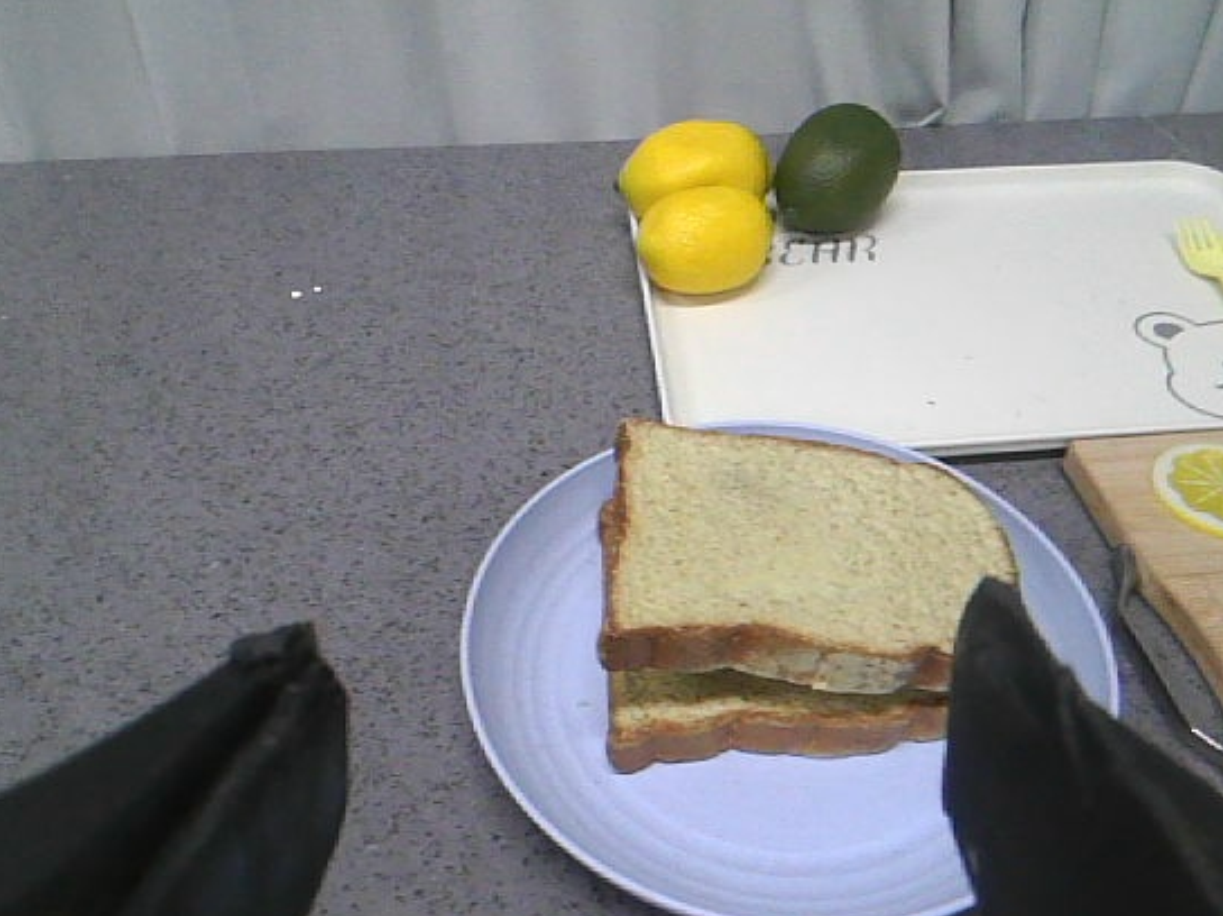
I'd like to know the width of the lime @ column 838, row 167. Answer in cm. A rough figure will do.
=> I'd put it at 7 centimeters.
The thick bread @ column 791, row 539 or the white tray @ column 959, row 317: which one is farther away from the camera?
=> The white tray is further.
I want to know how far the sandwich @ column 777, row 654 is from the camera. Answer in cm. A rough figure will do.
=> Close to 35 centimeters.
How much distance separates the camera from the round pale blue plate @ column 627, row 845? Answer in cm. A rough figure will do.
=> Its depth is about 34 centimeters.
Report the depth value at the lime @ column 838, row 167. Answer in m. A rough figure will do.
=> Roughly 0.61 meters.
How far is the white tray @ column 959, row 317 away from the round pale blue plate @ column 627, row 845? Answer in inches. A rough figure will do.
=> I get 14 inches.
